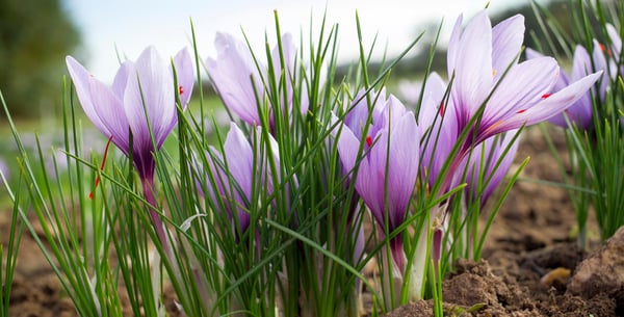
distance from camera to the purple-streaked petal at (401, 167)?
30.3 centimeters.
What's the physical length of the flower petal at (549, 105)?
3.8 centimeters.
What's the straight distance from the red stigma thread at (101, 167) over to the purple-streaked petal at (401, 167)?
10.3 centimeters.
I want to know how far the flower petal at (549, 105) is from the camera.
30.2 centimeters.
